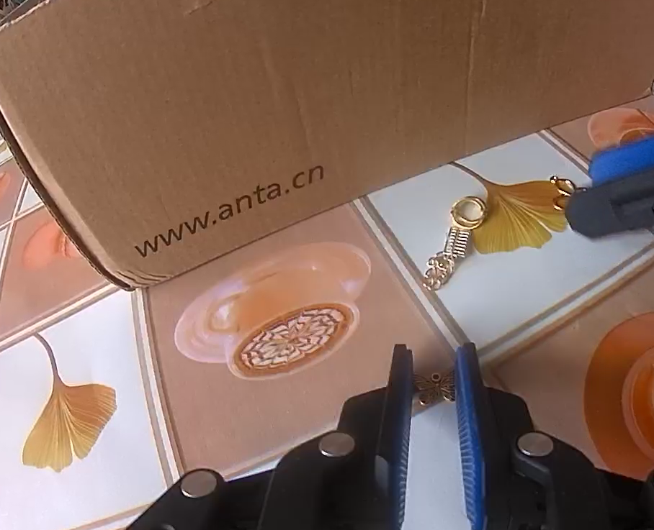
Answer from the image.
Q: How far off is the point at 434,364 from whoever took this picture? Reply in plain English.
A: The point at 434,364 is at a depth of 12.8 centimetres.
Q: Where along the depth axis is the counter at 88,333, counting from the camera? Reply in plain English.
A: In this image, the depth of the counter at 88,333 is roughly 16.5 centimetres.
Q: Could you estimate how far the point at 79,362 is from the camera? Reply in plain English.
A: Looking through the camera, the point at 79,362 is about 15.6 centimetres away.
